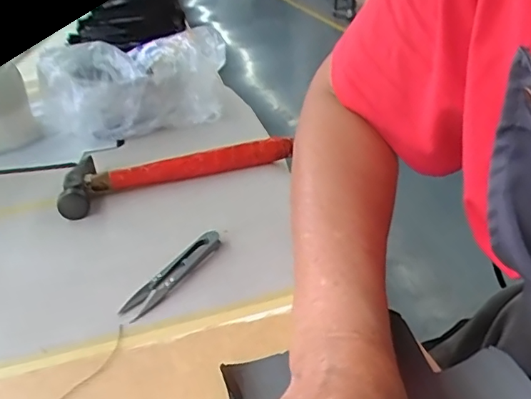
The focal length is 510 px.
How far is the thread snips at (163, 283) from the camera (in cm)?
40.0
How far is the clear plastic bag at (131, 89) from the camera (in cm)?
67.8
